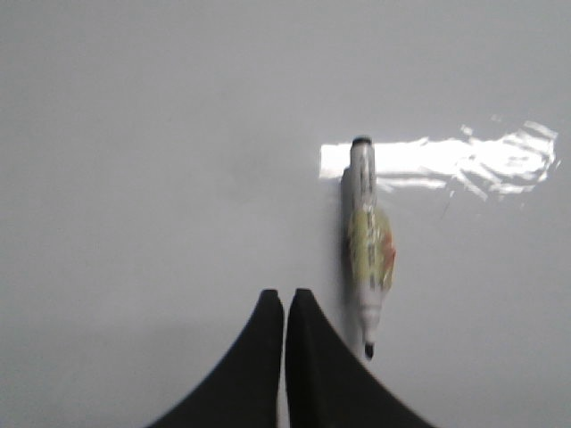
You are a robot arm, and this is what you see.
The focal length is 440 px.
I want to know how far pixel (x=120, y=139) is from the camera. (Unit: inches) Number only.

12.4

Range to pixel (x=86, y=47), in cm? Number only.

34.5

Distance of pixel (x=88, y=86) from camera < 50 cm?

yes

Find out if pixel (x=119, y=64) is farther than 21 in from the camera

no

